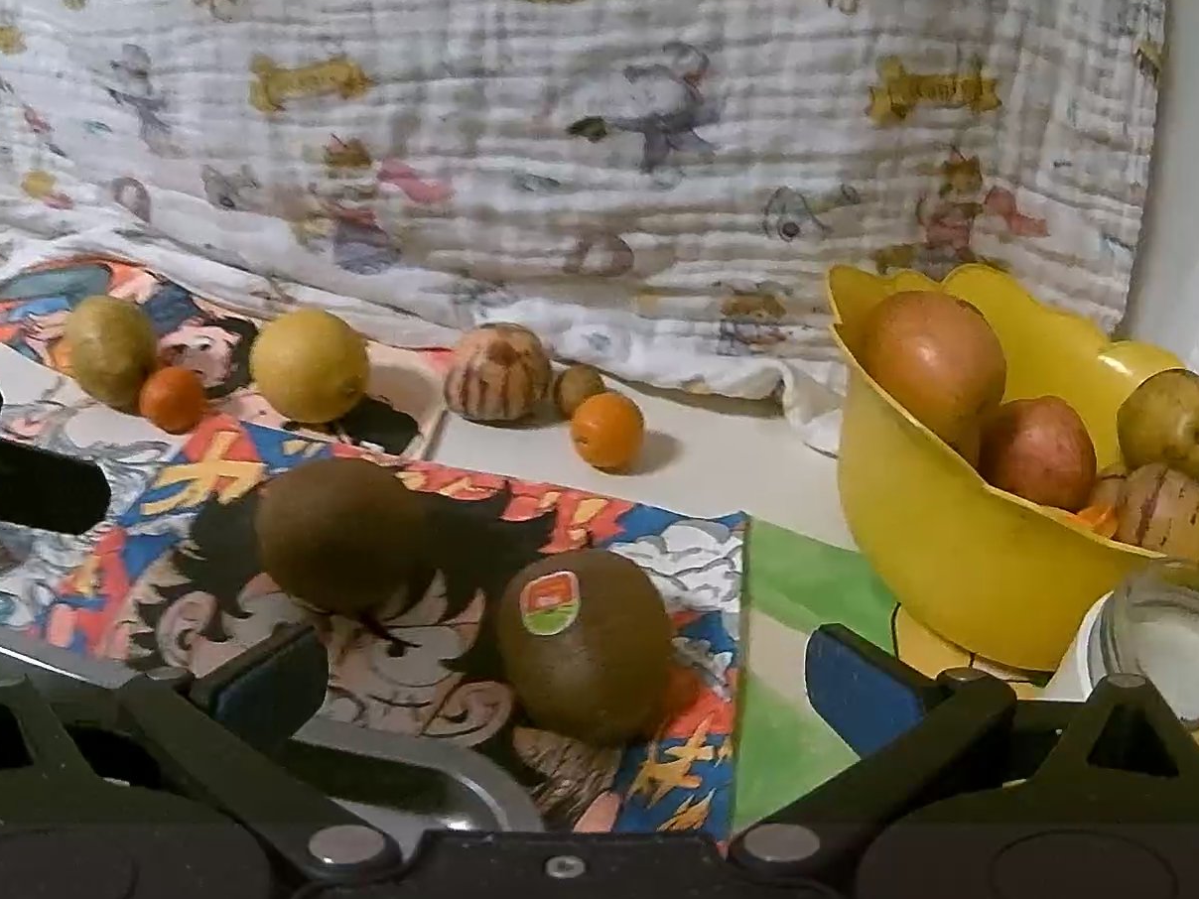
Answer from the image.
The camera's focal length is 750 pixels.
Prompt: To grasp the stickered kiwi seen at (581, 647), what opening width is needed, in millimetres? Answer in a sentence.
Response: A grasp on the stickered kiwi seen at (581, 647) requires a jaw opening of about 54 millimetres.

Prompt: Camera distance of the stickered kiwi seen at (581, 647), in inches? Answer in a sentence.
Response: Measured from the camera, the stickered kiwi seen at (581, 647) is 8 inches away.

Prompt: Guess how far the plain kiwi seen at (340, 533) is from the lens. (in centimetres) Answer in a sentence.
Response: The distance from the camera to the plain kiwi seen at (340, 533) is 24 centimetres.

